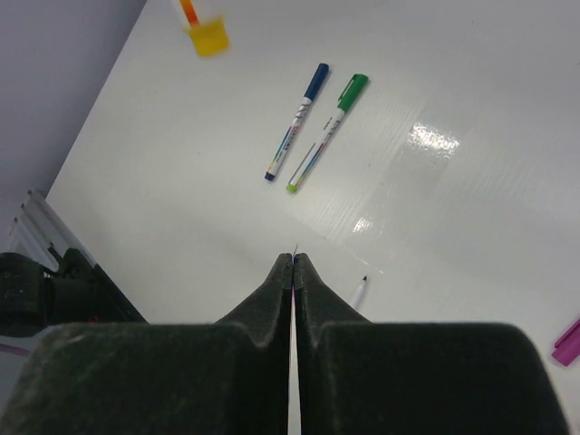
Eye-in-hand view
Between the spot at (275, 130) and the spot at (143, 159), which is at greater depth?
=> the spot at (143, 159)
Please tell me the depth of the spot at (335, 34) as seen from the camera. (in centimeters) A rough figure will do. Say it as you would aloud.
=> forty centimetres
Judging from the image, how far is the spot at (275, 130) from the spot at (467, 304) (centimeters)? A rough figure will do. Say it as you would aloud.
=> twenty-seven centimetres
In this picture, how far from the camera is the spot at (500, 178) (centimeters)? A rough figure will do. Say it as you would aloud.
=> twenty-nine centimetres
I'm wondering how far the spot at (500, 178) is from the spot at (505, 136). (in centimeters) A rough figure will do. Say it as you would aloud.
=> four centimetres
Guess how far the spot at (505, 136) is from the lens. (in centimeters) A rough figure will do. Say it as you would aloud.
=> twenty-nine centimetres
